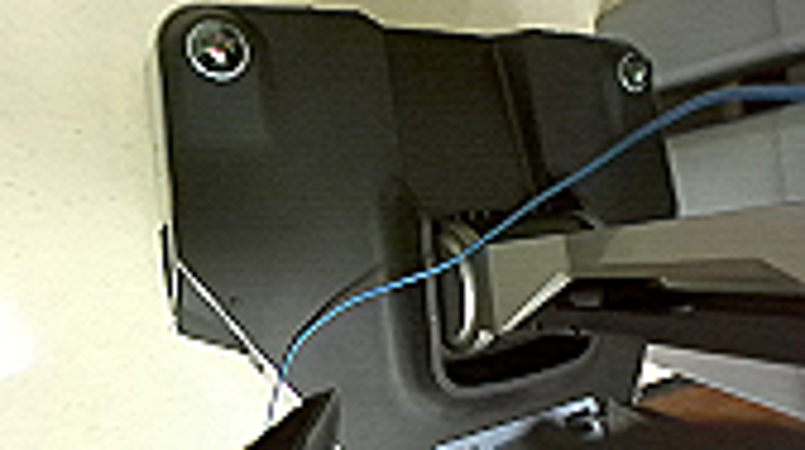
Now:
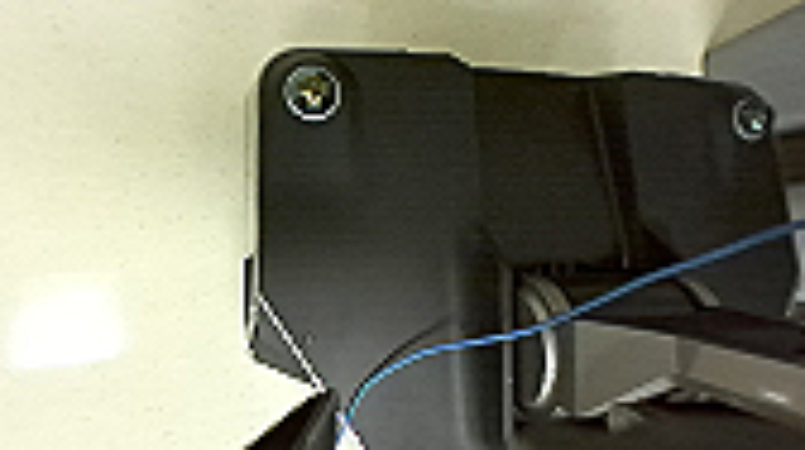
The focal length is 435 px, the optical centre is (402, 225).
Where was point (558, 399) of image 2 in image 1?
[480, 323]
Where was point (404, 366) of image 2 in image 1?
[335, 317]
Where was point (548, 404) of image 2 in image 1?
[471, 331]
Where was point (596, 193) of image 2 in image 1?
[506, 145]
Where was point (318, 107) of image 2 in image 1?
[225, 64]
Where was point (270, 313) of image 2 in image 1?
[191, 278]
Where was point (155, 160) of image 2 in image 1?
[46, 137]
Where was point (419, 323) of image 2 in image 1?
[346, 275]
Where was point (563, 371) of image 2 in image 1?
[480, 300]
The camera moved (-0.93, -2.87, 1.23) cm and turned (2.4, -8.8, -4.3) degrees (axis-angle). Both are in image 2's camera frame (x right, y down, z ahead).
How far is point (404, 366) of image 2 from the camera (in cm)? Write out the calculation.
In image 1: (335, 317)
Lens distortion: small
Corrected for the turn = (335, 317) rotated by (-2.4, 8.8, 4.3) degrees = (395, 332)
Disparity in y = 332 - 366 = -34 px
Pixels from centre = 332 - 225 = 107 px
Depth = (focal length * move down - pixels from centre * move ahead) / disparity = (435 * (-2.87) - 107 * 1.23) / (-34) = (-1248.45 - 131.61) / (-34) = -1380.06 / (-34) = 40.6 cm
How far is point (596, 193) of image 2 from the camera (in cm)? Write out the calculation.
In image 1: (506, 145)
Lens distortion: small
Corrected for the turn = (506, 145) rotated by (-2.4, 8.8, 4.3) degrees = (584, 171)
Disparity in y = 171 - 193 = -22 px
Pixels from centre = 171 - 225 = -54 px
Depth = (focal length * move down - pixels from centre * move ahead) / disparity = (435 * (-2.87) - (-54) * 1.23) / (-22) = (-1248.45 - (-66.42)) / (-22) = -1182.03 / (-22) = 53.7 cm
